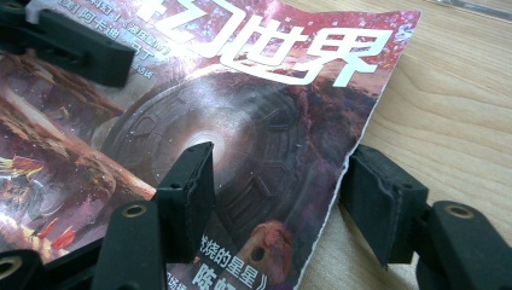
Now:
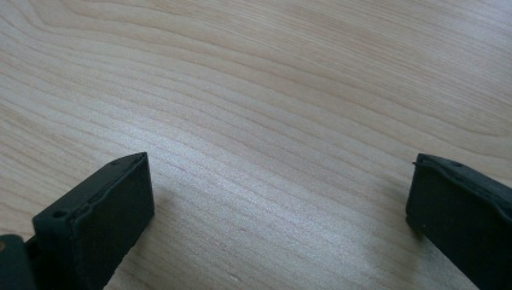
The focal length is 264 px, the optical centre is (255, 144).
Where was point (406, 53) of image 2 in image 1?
out of view
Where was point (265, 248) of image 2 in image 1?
out of view
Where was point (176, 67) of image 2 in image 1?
out of view
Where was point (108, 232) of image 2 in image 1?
on the gripper
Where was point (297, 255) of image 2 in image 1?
out of view
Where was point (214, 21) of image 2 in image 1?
out of view
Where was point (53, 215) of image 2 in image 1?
on the gripper
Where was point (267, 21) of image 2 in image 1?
out of view
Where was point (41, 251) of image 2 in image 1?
on the gripper
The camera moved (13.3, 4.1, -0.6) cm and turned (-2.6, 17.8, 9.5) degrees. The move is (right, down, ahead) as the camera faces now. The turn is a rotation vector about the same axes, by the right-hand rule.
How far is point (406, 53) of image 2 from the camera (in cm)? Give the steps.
Match in image 1: out of view, so can't triangulate
Estimated depth ≈ 13.3 cm
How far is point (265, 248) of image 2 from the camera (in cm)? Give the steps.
Match in image 1: out of view, so can't triangulate
Estimated depth ≈ 9.4 cm
